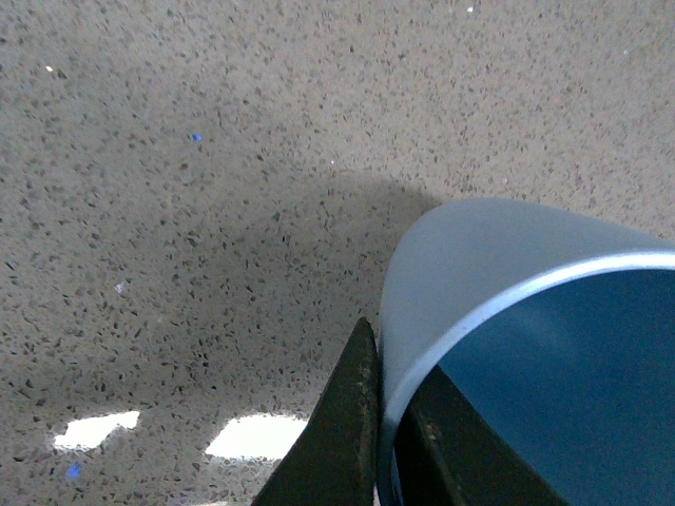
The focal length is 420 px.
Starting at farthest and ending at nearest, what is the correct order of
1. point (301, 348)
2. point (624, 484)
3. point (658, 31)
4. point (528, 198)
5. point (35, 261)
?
1. point (658, 31)
2. point (528, 198)
3. point (301, 348)
4. point (35, 261)
5. point (624, 484)

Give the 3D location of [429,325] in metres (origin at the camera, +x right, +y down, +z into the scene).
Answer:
(0.016, 0.011, 0.073)

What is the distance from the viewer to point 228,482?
15.5 centimetres

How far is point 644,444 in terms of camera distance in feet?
0.35

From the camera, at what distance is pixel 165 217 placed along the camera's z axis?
6.09 inches

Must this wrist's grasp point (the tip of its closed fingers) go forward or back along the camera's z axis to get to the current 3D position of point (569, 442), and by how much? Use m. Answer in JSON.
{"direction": "forward", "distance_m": 0.020}

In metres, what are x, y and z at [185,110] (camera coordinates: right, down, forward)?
(-0.058, -0.057, 0.161)

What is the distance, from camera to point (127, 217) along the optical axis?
15.0 centimetres

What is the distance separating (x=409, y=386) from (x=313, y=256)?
110 millimetres

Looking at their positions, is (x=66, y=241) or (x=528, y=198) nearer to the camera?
(x=66, y=241)

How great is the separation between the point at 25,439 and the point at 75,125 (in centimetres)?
10.5

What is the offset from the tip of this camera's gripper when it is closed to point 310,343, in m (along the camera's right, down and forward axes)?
(-0.020, 0.013, 0.070)

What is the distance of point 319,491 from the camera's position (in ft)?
0.18

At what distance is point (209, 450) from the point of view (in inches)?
6.05

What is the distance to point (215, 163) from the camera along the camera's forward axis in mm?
163

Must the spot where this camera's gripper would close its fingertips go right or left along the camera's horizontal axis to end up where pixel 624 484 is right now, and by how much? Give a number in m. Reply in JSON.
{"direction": "right", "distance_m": 0.065}

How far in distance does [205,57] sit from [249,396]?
0.13 metres

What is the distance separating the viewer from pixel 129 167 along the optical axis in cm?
15.2

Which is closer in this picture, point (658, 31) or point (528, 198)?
point (528, 198)

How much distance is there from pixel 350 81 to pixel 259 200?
0.07m

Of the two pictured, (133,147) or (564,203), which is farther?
(564,203)

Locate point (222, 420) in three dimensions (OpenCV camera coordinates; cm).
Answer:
(-4.3, 6.0, 15.6)

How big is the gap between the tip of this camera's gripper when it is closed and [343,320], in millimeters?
76

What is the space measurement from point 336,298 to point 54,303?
0.10 m

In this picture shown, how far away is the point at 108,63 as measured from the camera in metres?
0.15

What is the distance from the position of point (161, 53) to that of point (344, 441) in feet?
0.52

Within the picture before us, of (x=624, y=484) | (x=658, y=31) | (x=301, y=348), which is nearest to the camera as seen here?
(x=624, y=484)
